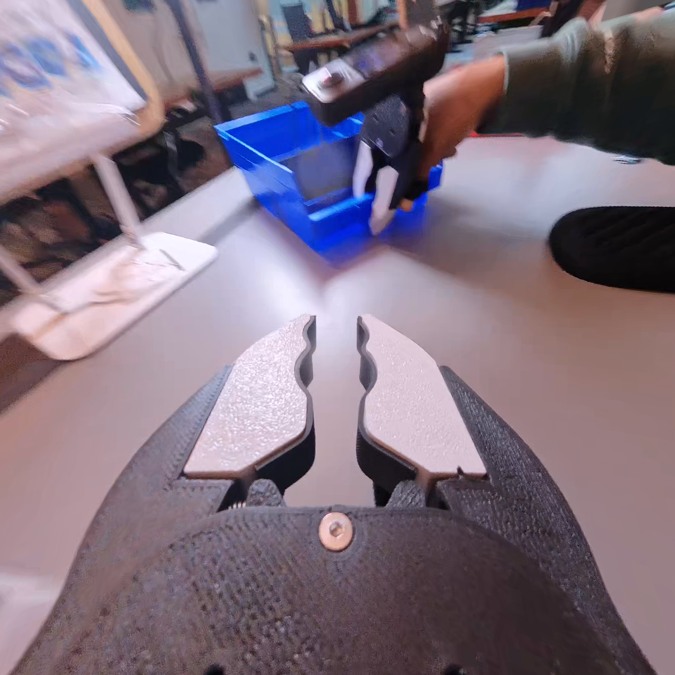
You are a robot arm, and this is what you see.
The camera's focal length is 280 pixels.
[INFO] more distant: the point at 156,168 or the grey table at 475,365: the point at 156,168
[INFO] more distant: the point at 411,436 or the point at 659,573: the point at 659,573
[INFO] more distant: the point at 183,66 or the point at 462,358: the point at 183,66
